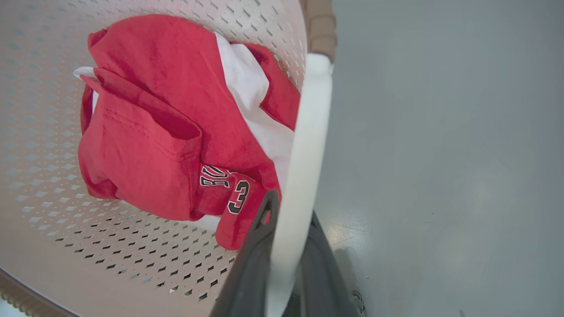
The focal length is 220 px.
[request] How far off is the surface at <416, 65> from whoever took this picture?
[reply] 35.2 cm.
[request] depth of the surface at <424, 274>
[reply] 37.0 cm.
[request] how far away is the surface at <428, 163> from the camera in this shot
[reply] 35.5 cm.
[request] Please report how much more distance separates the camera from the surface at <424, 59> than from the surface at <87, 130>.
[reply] 18.2 cm.
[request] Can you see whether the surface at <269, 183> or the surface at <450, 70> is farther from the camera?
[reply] The surface at <450, 70>.
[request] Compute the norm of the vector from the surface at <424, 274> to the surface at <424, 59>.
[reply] 36.9 cm.
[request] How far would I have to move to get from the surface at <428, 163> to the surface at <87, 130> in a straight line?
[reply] 44.4 cm.
